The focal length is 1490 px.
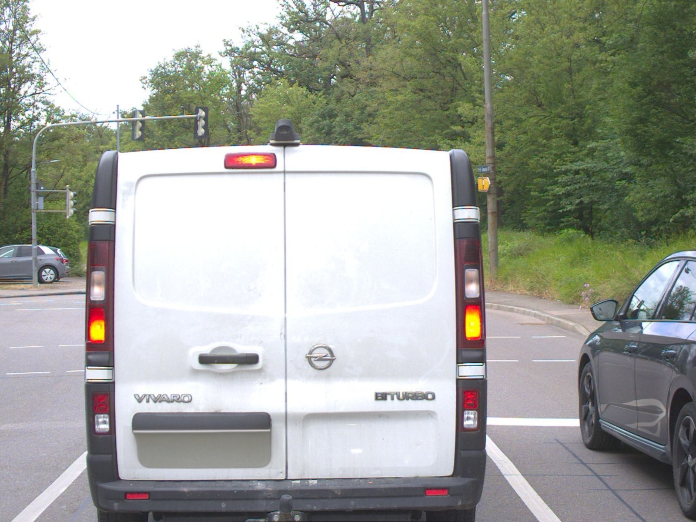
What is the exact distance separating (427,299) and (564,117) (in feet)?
126

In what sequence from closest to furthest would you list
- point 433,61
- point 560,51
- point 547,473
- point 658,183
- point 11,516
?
point 11,516 → point 547,473 → point 658,183 → point 560,51 → point 433,61

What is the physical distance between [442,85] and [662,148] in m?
34.5

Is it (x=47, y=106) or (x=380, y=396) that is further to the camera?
(x=47, y=106)

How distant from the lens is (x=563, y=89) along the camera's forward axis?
44.2m

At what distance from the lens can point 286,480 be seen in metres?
6.53

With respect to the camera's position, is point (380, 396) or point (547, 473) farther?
point (547, 473)

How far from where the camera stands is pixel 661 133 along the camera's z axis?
34715 mm

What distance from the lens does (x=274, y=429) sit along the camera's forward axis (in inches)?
256

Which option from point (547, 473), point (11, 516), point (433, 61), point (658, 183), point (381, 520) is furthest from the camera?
point (433, 61)

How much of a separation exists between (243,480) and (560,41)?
38.1 m

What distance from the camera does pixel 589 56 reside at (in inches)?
1824

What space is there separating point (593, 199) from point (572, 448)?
33.8 m

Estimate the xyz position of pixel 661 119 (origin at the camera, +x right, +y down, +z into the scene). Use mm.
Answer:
(7265, -3256, 34563)

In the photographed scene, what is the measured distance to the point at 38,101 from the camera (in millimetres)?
70504

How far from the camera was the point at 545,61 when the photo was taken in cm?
4311

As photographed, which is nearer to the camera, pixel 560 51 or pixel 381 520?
pixel 381 520

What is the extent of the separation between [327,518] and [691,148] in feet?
100

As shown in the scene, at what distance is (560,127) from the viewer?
43.9 metres

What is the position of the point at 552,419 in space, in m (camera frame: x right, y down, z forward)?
(1.75, 1.34, 12.74)

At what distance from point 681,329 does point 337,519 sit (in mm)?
3090

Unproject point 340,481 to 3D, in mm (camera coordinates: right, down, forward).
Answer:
(-34, 962, 6547)

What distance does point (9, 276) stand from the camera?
49.4 m
